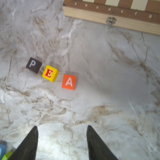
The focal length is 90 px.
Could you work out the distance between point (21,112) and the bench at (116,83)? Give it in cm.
23.4 centimeters
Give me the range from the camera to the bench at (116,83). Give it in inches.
8.4 inches
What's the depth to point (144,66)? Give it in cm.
21.9 centimeters
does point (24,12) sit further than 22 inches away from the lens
No
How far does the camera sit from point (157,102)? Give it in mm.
208 millimeters
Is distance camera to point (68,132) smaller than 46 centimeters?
Yes
